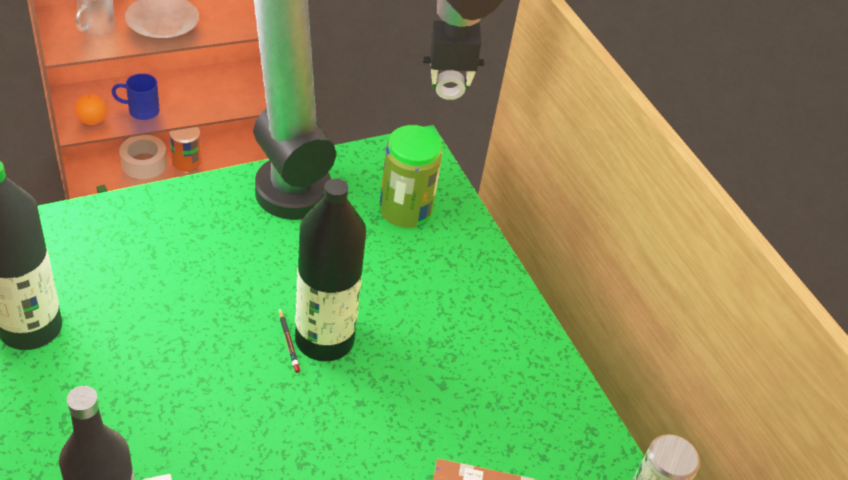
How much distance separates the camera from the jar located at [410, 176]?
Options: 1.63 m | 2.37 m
1.63 m
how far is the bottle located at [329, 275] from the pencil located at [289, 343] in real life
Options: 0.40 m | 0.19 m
0.19 m
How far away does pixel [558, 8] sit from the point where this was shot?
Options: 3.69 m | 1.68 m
1.68 m
